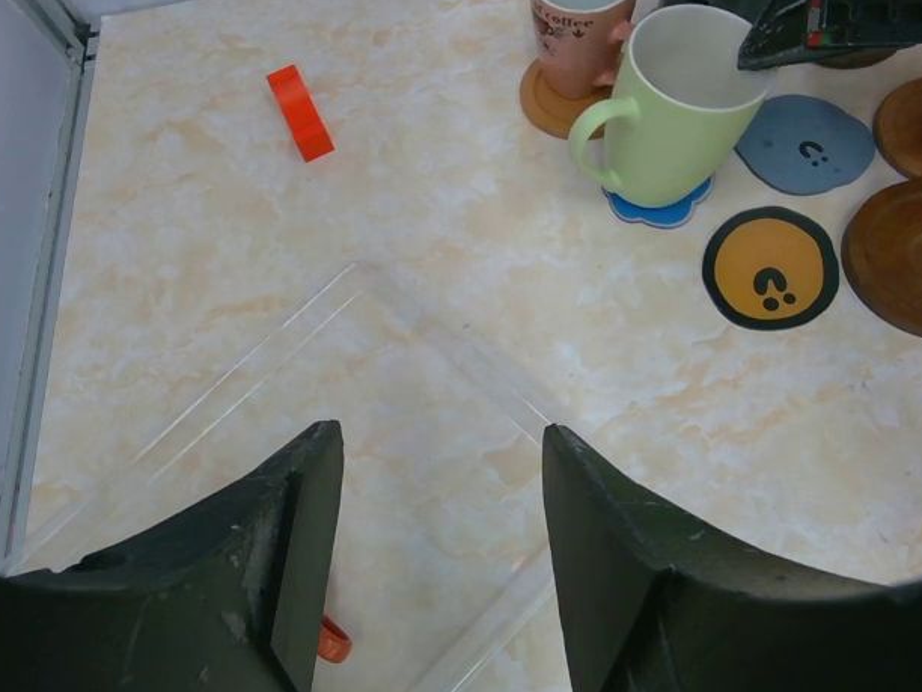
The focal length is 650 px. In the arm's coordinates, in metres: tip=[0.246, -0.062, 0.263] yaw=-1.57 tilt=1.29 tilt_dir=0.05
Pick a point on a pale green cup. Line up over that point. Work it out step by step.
Pale green cup: pixel (681, 107)
Where the gripper would land: (496, 563)
Gap right in the image ≈ 0.111 m
Gap up in the image ≈ 0.218 m
Image right, in the arm's axes = (cos(yaw), sin(yaw)) = (cos(-1.57), sin(-1.57)) = (0.001, -1.000)
Image up, in the arm's axes = (-sin(yaw), cos(yaw)) = (1.000, 0.001)
Move = gap right × image right + gap up × image up = 0.111 × (0.001, -1.000) + 0.218 × (1.000, 0.001) = (0.218, -0.111) m
New position = tip + move = (0.246, -0.062) + (0.218, -0.111) = (0.464, -0.173) m
Length of the move = √(0.218² + (-0.111)²) = 0.245 m
Lined up already (within 0.02 m)? 0.245 ≥ 0.02, so no
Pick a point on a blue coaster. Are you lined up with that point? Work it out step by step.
Blue coaster: pixel (805, 146)
Where the gripper would land: (496, 563)
Gap right in the image ≈ 0.222 m
Gap up in the image ≈ 0.271 m
Image right, in the arm's axes = (cos(yaw), sin(yaw)) = (cos(-1.57), sin(-1.57)) = (0.001, -1.000)
Image up, in the arm's axes = (-sin(yaw), cos(yaw)) = (1.000, 0.001)
Move = gap right × image right + gap up × image up = 0.222 × (0.001, -1.000) + 0.271 × (1.000, 0.001) = (0.271, -0.222) m
New position = tip + move = (0.246, -0.062) + (0.271, -0.222) = (0.517, -0.284) m
Length of the move = √(0.271² + (-0.222)²) = 0.350 m
Lined up (within 0.02 m)? 0.350 ≥ 0.02, so no
